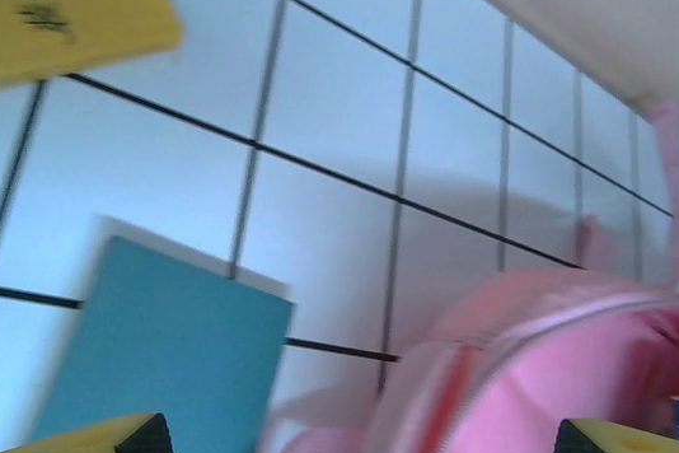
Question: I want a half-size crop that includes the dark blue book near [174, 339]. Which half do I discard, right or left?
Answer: Right

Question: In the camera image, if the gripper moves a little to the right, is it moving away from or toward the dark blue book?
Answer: Away from

